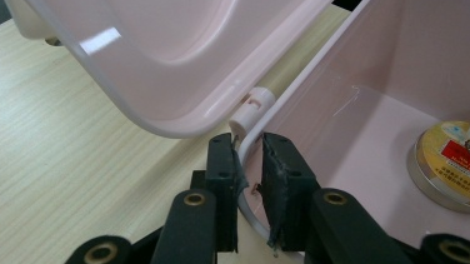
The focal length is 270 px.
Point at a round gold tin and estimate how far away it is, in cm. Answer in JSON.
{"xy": [455, 165], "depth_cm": 21.5}
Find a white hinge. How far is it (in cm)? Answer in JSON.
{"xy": [250, 109], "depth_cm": 11.7}
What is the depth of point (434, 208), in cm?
21.7
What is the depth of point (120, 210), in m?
0.222
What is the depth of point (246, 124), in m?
0.112
